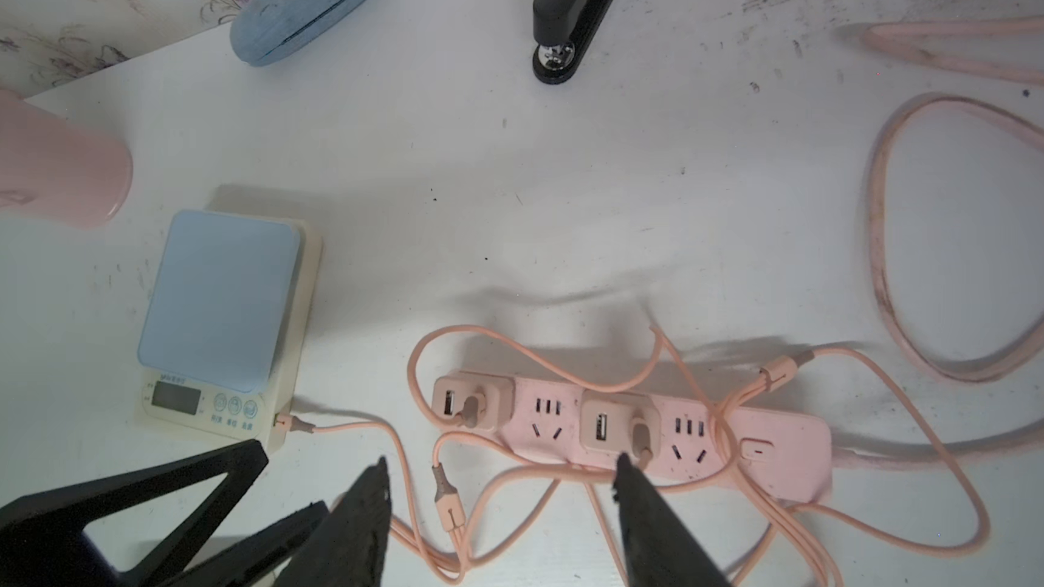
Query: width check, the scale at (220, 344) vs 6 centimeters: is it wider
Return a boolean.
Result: true
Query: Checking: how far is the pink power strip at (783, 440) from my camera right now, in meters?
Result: 0.235
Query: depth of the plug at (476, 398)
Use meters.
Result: 0.226
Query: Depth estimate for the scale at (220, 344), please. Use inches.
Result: 12.6
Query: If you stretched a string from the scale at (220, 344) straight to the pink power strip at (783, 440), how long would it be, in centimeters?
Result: 39.1
